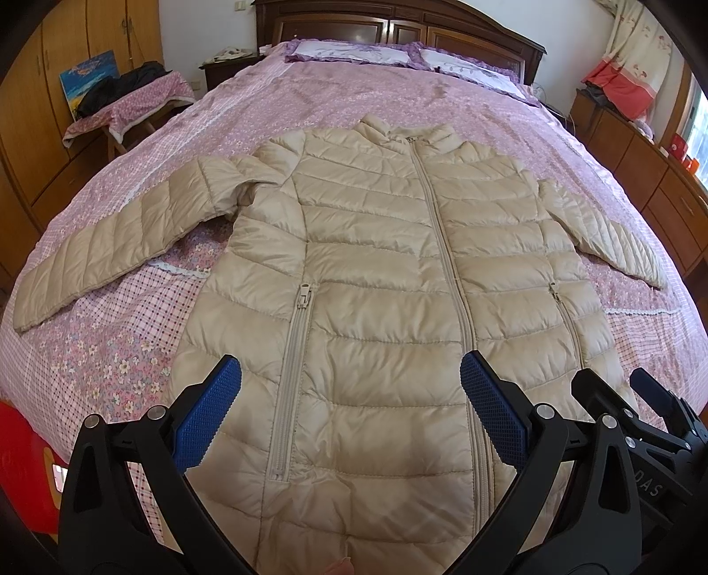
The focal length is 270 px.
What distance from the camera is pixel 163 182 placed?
275 mm

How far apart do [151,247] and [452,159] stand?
0.397 meters

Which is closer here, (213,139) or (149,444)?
(149,444)

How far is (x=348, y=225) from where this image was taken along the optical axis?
24.7cm

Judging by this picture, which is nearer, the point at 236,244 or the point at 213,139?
the point at 236,244

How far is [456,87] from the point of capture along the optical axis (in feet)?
2.627

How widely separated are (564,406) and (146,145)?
80.2 cm

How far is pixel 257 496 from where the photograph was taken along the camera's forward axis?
11.0 cm

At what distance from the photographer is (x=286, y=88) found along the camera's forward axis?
0.640 meters

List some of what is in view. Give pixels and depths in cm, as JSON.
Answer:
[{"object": "bed", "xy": [354, 97], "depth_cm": 56.0}]

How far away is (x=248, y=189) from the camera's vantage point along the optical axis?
24.5 cm

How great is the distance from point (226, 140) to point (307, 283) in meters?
0.353

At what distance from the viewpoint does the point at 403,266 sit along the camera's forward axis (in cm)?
22.2

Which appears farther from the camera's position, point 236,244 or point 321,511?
point 236,244

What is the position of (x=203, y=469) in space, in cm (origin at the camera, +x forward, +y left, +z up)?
(11.1, 8.5, -10.8)

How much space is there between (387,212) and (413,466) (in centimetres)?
22.6

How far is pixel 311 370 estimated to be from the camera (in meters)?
0.164

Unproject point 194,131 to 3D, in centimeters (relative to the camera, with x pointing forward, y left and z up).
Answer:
(43.1, 33.1, 32.2)
